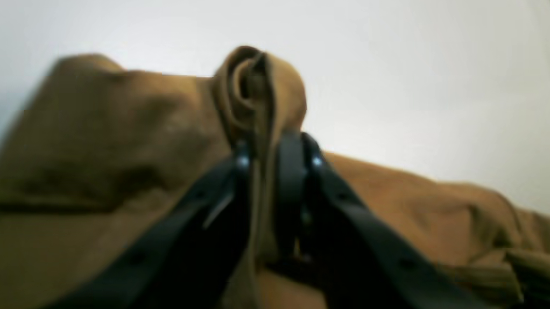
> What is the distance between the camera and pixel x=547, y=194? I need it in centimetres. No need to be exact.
34 centimetres
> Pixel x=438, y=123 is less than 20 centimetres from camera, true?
No
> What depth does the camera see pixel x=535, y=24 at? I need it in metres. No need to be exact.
0.44 metres
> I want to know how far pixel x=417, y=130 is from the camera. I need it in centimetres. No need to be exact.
29 centimetres
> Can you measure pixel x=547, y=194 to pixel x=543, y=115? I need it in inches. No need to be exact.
4 inches
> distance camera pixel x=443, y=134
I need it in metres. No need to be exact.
0.30 metres
